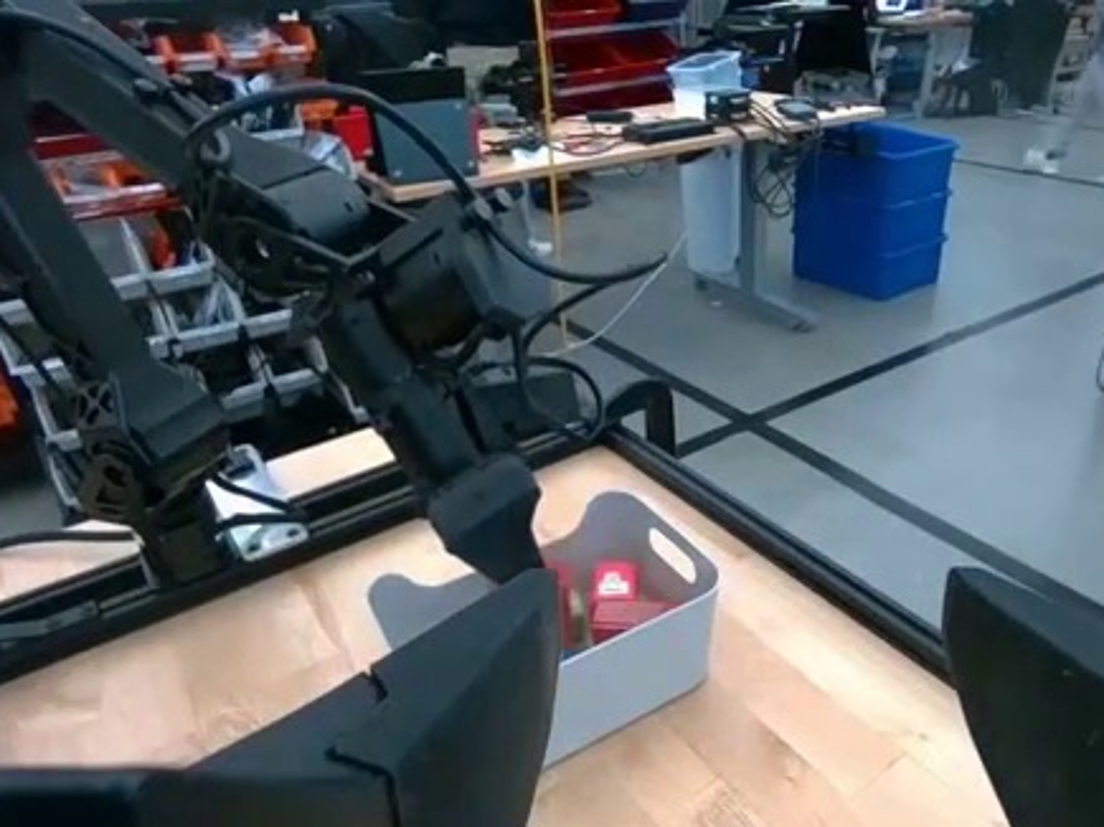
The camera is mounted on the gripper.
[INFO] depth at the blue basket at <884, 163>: 3.11 m
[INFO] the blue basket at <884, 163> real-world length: 0.55 m
